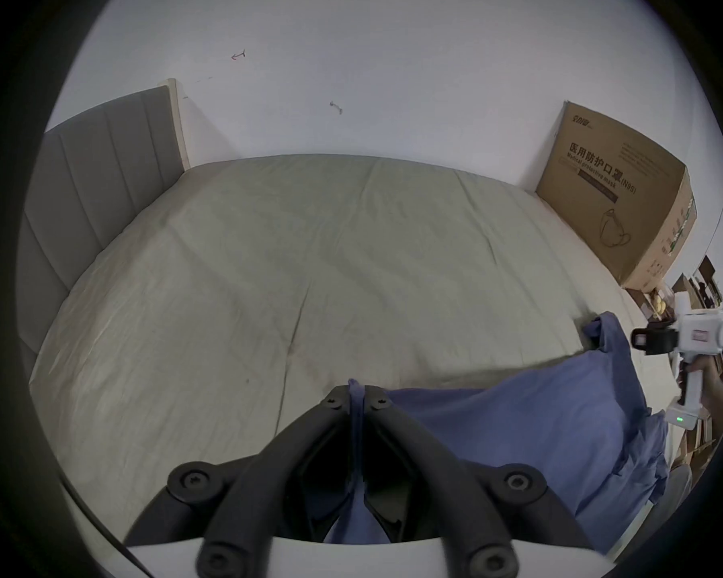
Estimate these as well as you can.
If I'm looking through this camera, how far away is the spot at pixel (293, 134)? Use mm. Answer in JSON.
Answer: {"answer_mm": 647}
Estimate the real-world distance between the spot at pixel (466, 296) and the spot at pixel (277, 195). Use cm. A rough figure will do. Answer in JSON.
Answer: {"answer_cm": 42}
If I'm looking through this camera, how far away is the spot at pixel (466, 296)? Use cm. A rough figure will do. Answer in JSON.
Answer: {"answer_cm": 29}
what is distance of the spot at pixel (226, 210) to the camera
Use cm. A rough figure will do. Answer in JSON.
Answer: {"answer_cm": 39}
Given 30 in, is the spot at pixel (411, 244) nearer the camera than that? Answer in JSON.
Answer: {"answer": true}
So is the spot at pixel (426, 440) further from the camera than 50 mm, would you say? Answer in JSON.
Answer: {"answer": true}
